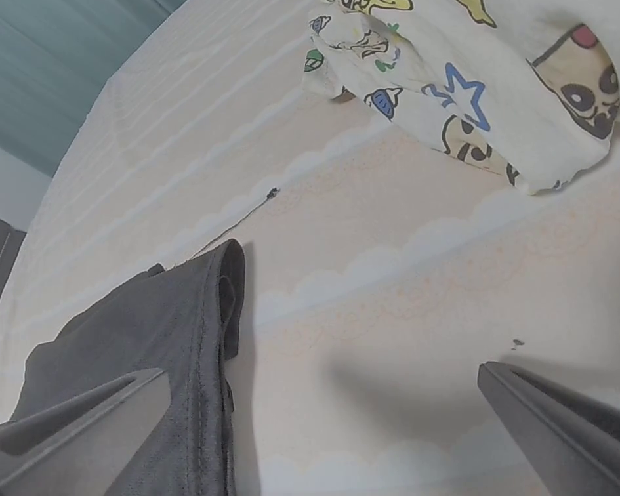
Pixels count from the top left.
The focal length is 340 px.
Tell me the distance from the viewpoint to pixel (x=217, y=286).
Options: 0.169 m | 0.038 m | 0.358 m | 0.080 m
0.169 m
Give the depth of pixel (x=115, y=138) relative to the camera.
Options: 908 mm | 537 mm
537 mm
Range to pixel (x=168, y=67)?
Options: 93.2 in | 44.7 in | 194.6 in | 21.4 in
21.4 in
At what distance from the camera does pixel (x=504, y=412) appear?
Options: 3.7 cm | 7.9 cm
7.9 cm
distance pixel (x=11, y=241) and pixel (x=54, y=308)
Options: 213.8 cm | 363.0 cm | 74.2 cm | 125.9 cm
213.8 cm
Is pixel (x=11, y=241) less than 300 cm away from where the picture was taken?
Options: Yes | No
Yes
